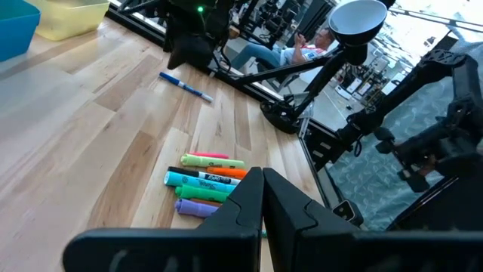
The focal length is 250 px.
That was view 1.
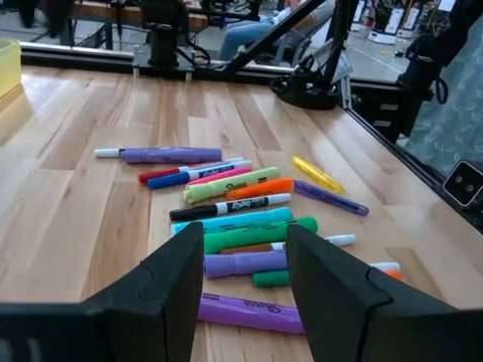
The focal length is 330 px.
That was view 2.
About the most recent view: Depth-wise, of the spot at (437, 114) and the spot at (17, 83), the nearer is the spot at (17, 83).
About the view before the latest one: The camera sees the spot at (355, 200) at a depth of 106 in.
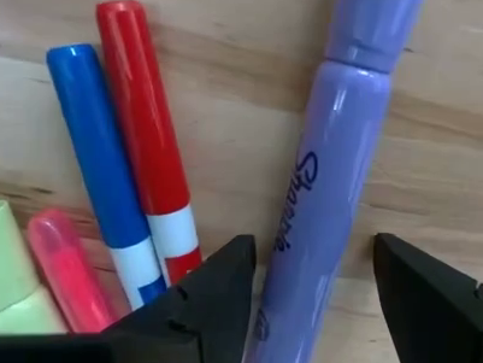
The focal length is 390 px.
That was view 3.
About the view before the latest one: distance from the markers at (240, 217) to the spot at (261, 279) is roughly 3 in
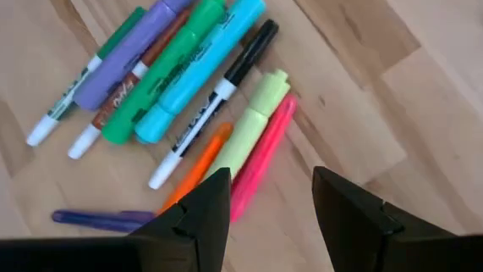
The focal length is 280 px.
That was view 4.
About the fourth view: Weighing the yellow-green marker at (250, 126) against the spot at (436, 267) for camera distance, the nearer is the spot at (436, 267).
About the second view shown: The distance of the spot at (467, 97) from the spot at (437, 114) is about 10 in.
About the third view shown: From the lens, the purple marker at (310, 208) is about 4 in away.
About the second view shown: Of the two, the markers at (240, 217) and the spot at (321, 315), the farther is the markers at (240, 217).
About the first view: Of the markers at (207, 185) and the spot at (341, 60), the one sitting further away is the spot at (341, 60).
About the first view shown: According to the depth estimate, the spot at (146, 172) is 13 in from the camera.
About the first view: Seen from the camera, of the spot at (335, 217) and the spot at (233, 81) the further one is the spot at (233, 81).
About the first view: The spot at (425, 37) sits 162 in from the camera.
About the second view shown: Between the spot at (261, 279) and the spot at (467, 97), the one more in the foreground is the spot at (261, 279).
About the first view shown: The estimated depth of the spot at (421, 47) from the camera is 163 in.
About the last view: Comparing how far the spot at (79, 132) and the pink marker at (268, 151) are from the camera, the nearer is the pink marker at (268, 151).
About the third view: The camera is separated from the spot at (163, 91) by 4 in.
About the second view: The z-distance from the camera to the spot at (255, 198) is 14 in.
